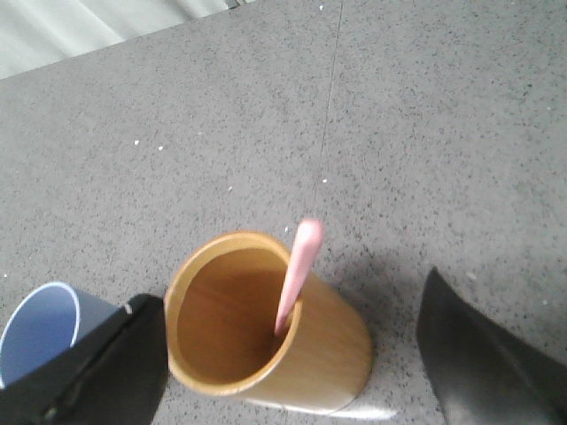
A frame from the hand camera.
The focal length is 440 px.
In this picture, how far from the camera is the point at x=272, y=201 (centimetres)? 40.6 centimeters
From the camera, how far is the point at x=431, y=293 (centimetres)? 10.9 centimeters
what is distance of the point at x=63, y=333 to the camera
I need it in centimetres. 35.1 centimeters
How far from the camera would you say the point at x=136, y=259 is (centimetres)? 44.9 centimeters
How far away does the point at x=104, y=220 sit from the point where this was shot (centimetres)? 49.9 centimeters
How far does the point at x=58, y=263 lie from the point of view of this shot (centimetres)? 50.1 centimeters
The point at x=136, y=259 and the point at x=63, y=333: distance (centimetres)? 11.1 centimeters
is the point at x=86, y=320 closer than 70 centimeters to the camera yes
